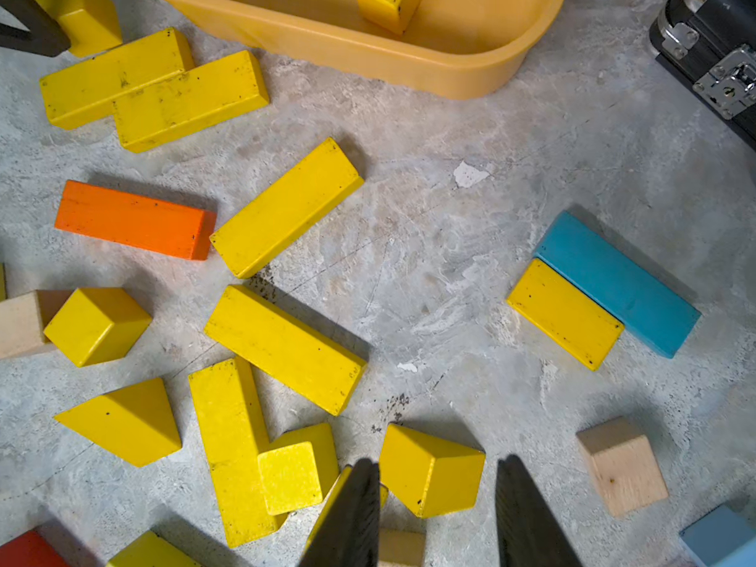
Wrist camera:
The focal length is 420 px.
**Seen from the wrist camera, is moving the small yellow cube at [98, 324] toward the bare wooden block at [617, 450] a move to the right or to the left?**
right

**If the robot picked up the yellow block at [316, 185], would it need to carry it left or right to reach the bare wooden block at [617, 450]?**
right

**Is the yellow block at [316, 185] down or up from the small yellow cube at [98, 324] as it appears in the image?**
up

